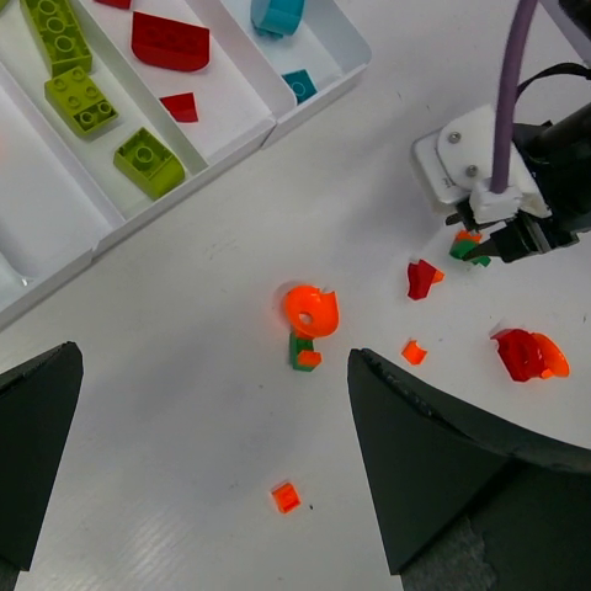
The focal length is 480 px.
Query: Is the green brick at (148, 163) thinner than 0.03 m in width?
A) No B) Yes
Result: A
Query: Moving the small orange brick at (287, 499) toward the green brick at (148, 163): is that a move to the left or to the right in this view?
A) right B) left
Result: B
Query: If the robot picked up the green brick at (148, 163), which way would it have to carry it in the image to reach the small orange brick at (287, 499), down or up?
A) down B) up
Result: A
